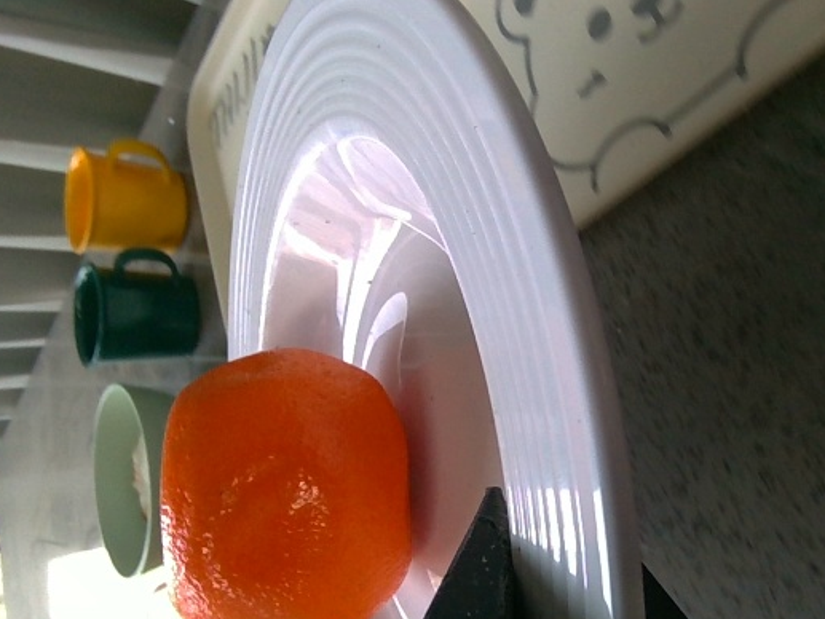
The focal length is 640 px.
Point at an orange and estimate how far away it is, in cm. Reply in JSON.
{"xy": [288, 492], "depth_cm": 13.1}
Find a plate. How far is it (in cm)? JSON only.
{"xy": [404, 236], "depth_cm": 15.2}
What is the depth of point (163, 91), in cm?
51.9
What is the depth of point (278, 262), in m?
0.18
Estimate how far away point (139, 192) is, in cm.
45.5
